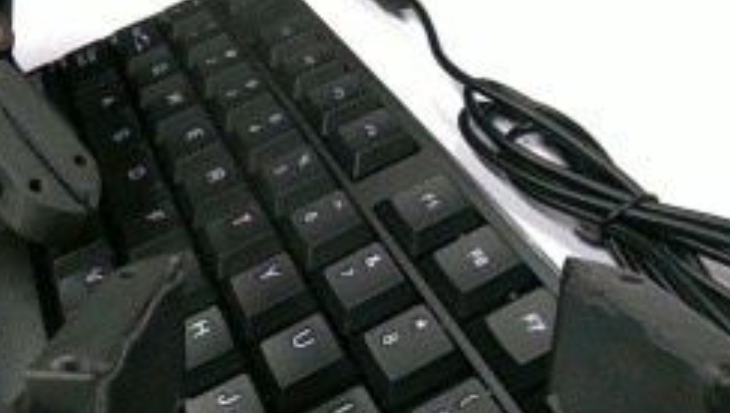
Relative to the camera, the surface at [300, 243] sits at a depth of 15.0 centimeters.
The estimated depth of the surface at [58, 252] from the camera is 15.9 centimeters.
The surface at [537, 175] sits 16.9 centimeters from the camera.
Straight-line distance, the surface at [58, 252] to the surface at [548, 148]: 13.4 centimeters.
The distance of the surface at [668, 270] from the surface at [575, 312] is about 6.9 centimeters.
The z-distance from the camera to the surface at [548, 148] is 18.5 centimeters.
